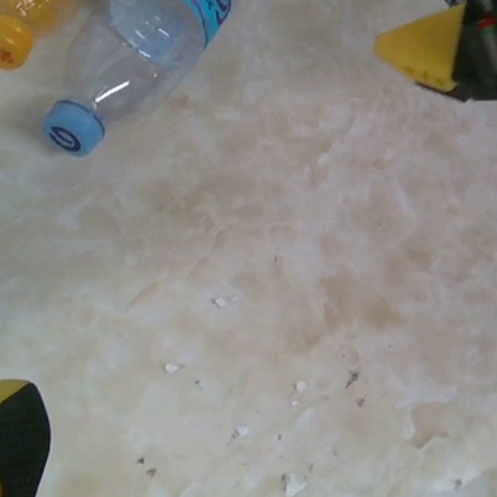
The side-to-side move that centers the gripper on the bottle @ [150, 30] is 12.1 cm left.
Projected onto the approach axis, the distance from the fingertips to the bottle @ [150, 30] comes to 31.3 cm.
